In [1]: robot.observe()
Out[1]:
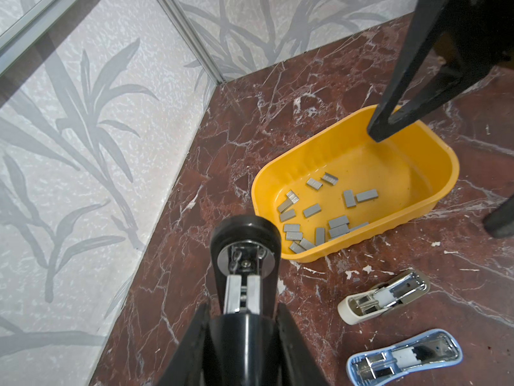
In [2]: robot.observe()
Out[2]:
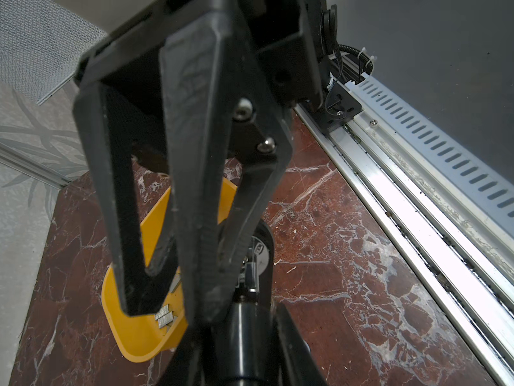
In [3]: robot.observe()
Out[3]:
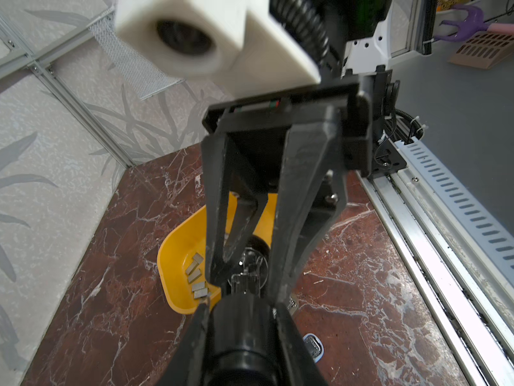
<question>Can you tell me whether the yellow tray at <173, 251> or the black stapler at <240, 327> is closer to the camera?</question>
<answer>That would be the black stapler.</answer>
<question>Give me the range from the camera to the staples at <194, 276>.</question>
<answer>Roughly 16.0 inches.</answer>
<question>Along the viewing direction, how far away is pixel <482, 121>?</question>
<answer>16.9 inches, roughly.</answer>
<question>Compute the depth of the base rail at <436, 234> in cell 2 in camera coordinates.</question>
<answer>10.1 inches.</answer>
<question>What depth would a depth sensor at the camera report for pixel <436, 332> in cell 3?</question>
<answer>It's about 10.6 inches away.</answer>
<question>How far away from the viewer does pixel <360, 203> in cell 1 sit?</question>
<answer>It's about 13.2 inches away.</answer>
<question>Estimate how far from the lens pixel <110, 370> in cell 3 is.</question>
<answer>It's roughly 14.0 inches from the lens.</answer>
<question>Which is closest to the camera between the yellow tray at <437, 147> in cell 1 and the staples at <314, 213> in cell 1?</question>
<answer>The nearer one is the yellow tray.</answer>
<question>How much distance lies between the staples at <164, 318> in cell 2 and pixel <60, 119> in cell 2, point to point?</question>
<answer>It comes to 24.1 inches.</answer>
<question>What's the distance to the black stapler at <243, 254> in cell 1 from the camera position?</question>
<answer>It's 4.0 inches away.</answer>
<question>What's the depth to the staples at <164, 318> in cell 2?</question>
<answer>Around 12.6 inches.</answer>
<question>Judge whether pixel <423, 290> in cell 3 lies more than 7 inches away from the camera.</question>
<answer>yep</answer>
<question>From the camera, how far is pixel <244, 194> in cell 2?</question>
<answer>Pixel <244, 194> in cell 2 sits about 3.6 inches away.</answer>
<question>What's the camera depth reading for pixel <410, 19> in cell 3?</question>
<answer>It's about 23.8 inches away.</answer>
